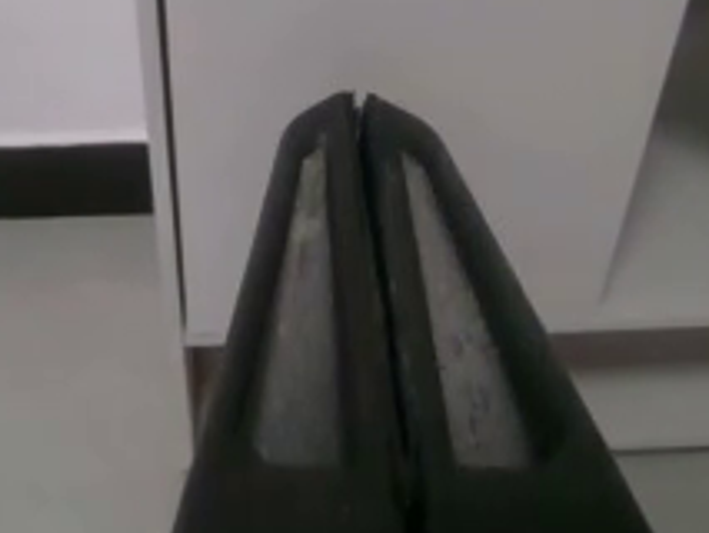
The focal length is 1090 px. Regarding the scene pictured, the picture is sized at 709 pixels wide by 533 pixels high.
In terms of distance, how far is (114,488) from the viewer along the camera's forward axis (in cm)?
72.3

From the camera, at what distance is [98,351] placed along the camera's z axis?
795 millimetres

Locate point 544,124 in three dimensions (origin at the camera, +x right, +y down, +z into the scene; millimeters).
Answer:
(92, -71, 539)

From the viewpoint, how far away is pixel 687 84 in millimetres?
816

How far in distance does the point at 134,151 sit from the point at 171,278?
0.995ft

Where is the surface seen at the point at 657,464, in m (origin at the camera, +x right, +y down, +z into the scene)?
(0.205, 0.133, 0.772)

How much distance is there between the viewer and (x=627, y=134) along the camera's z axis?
0.553 metres

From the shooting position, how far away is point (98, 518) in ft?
2.328

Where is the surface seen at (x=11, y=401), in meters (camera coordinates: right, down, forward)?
(-0.244, 0.095, 0.763)

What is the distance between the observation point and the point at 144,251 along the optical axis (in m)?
0.858

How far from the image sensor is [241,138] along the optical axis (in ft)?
1.676

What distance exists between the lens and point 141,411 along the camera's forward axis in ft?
2.506

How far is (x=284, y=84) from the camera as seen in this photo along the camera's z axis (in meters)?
0.494
